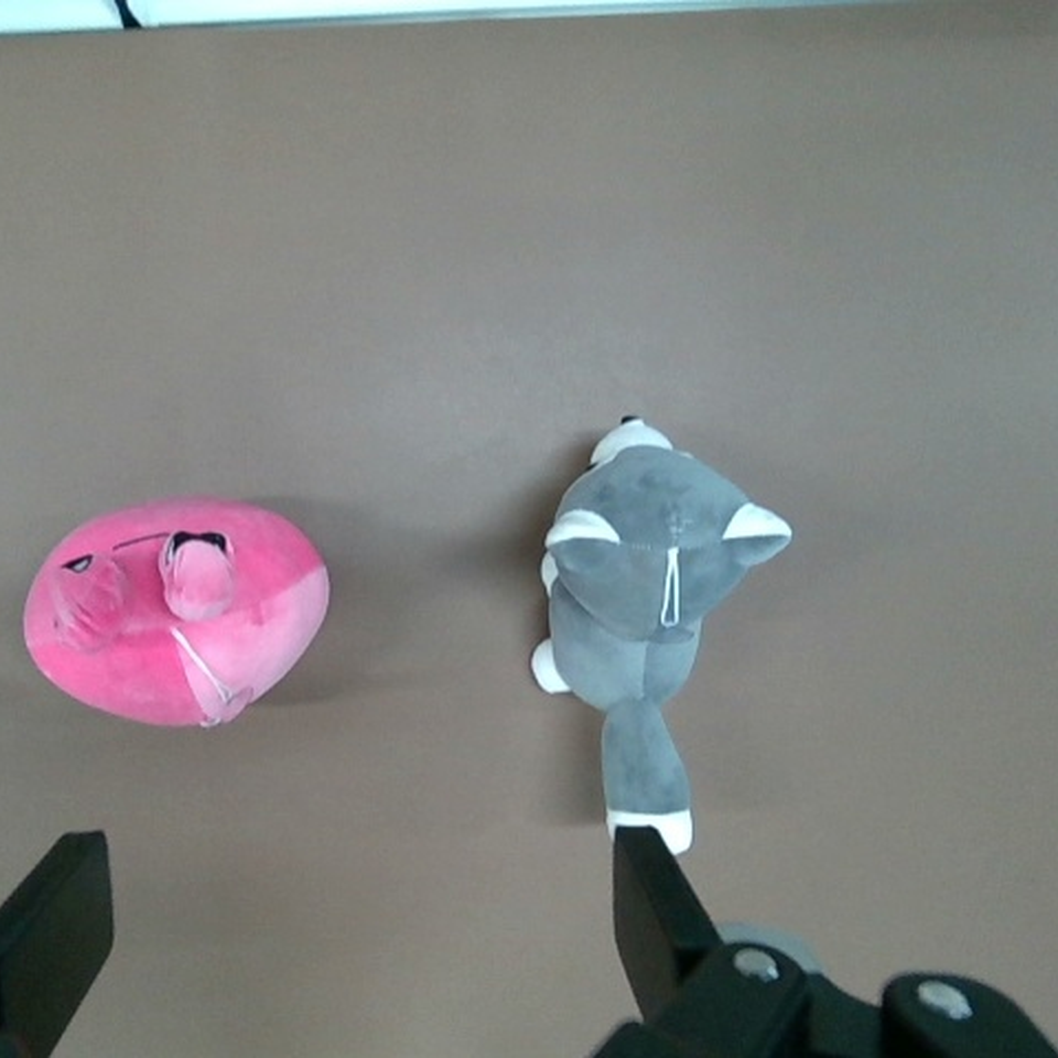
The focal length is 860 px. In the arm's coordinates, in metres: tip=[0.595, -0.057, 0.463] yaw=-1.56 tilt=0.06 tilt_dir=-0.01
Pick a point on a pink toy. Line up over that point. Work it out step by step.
Pink toy: at (179, 613)
Where the gripper would land: (399, 579)
Offset right in the image ~ -0.111 m
Offset up in the image ~ 0.005 m, after correcting for the viewing angle (in raw pixels, the point is below the landing spot)
Image right, in the arm's axes = (cos(yaw), sin(yaw)) = (cos(-1.56), sin(-1.56)) = (0.011, -1.000)
Image up, in the arm's axes = (-sin(yaw), cos(yaw)) = (1.000, 0.011)
Move = offset right * image right + offset up * image up = -0.111 * (0.011, -1.000) + 0.005 * (1.000, 0.011) = (0.004, 0.111) m
New position = tip + move = (0.595, -0.057) + (0.004, 0.111) = (0.599, 0.054) m
Distance to move = sqrt(0.004**2 + 0.111**2) = 0.111 m
Already lined up (within 0.02 m)? 0.111 >= 0.02, so no
